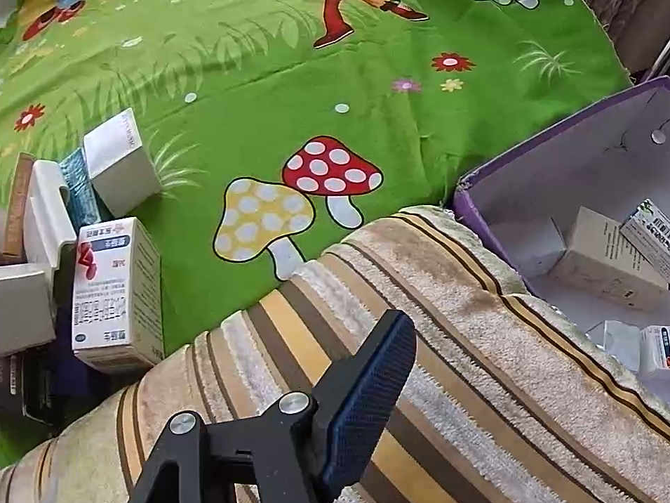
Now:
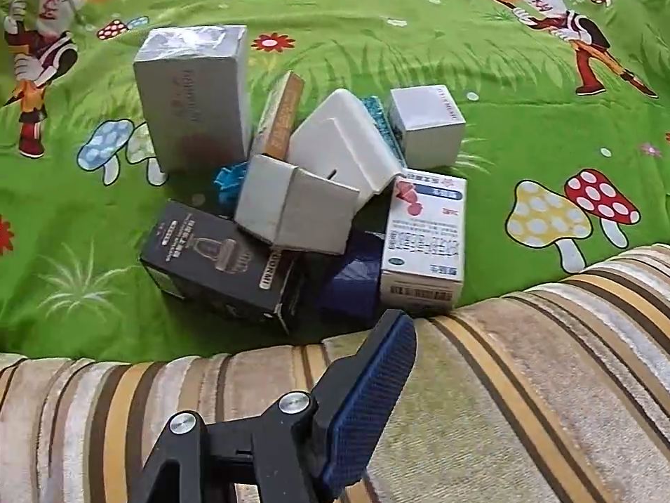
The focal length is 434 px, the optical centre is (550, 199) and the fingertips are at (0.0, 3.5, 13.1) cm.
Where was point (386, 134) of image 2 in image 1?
[84, 188]
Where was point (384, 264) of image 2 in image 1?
[73, 344]
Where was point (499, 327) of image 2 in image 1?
[152, 397]
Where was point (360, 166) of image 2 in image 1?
[44, 243]
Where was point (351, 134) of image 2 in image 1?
[39, 209]
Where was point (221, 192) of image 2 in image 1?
out of view
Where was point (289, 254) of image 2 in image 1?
[19, 355]
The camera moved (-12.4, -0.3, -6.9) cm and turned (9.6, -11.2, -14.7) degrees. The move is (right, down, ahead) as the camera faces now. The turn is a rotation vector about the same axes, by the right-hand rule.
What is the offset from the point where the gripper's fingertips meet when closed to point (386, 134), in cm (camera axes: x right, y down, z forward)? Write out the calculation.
In image 1: (84, 188)
Lens distortion: too large to triangulate
Depth by eye ≈ 25.5 cm
Right of the camera ≈ -10.2 cm
Down from the camera ≈ -4.1 cm
From the fingertips = (right, down, depth) - fingertips = (-10.2, -4.1, 25.5) - (0.0, 3.5, 13.1) = (-10.2, -7.6, 12.4) cm
Between the fingers? no
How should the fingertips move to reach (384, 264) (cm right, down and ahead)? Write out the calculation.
In image 1: (73, 344)
Lens distortion: too large to triangulate
Depth by eye ≈ 19.1 cm
Right of the camera ≈ -7.8 cm
Down from the camera ≈ 3.0 cm
From the fingertips = (right, down, depth) - fingertips = (-7.8, 3.0, 19.1) - (0.0, 3.5, 13.1) = (-7.8, -0.5, 6.0) cm
Between the fingers? no
